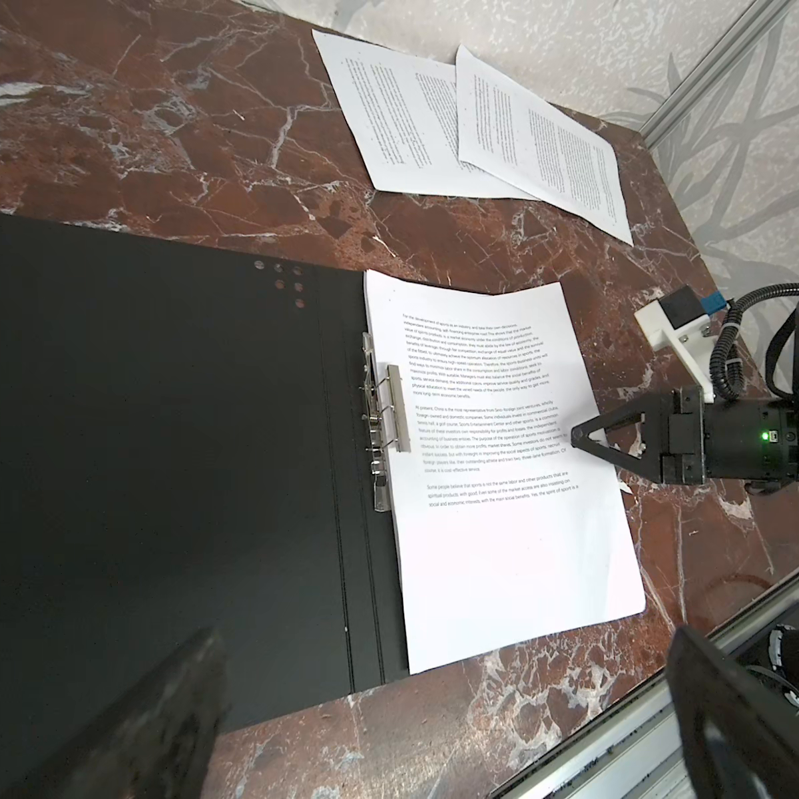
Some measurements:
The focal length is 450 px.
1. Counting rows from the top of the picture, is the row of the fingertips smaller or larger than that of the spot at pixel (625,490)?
larger
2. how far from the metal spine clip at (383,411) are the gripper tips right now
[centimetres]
26.4cm
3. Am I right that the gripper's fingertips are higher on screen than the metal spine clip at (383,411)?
no
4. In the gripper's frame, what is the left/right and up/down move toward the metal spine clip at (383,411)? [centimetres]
left 4.4cm, down 7.9cm
